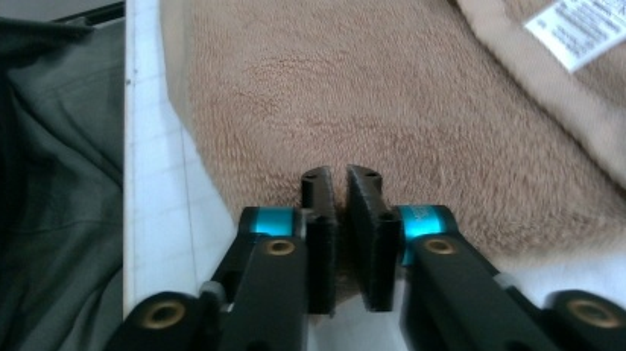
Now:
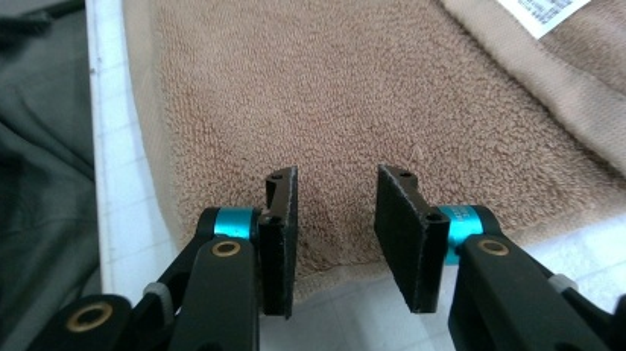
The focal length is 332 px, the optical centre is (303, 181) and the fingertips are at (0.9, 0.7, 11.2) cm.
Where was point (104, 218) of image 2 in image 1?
[130, 224]
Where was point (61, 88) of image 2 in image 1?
[96, 93]
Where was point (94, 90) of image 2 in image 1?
[129, 100]
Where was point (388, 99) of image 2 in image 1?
[414, 124]
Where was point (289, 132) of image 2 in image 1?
[312, 147]
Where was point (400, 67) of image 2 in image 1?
[427, 94]
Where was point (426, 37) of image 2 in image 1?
[454, 65]
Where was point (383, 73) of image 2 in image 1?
[409, 99]
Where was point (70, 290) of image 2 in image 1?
[91, 292]
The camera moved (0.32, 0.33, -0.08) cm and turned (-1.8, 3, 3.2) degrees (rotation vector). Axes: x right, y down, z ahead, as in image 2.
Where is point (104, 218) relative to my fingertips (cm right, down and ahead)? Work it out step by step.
Match in image 1: (130, 224)
Lens distortion: small
Without the rotation = (130, 224) rotated by (1.8, -3, -3.2) degrees = (111, 225)
Parallax in x = 111 - 104 = 7 px, too small to triangulate
Depth by eye ≈ 12.8 cm
Right of the camera = (x - centre x) · depth / focal length = (104 - 303) · 12.8 / 332 = -7.7 cm
Down from the camera = (y - centre y) · depth / focal length = (218 - 181) · 12.8 / 332 = 1.4 cm
Offset = (right, down, depth) - fingertips = (-7.7, 1.4, 12.8) - (0.9, 0.7, 11.2) = (-8.6, 0.7, 1.6) cm
Is that point where the fingertips would close? no
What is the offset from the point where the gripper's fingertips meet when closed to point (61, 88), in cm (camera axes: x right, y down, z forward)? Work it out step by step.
Match in image 1: (96, 93)
Lens distortion: small
Without the rotation = (96, 93) rotated by (1.8, -3, -3.2) degrees = (64, 91)
Parallax in x = 64 - 61 = 3 px, too small to triangulate
Depth by eye ≈ 25.8 cm
Right of the camera ≈ -19.0 cm
Down from the camera ≈ -7.3 cm
Offset = (right, down, depth) - fingertips = (-19.0, -7.3, 25.8) - (0.9, 0.7, 11.2) = (-19.9, -8.0, 14.6) cm
Is that point where the fingertips would close? no
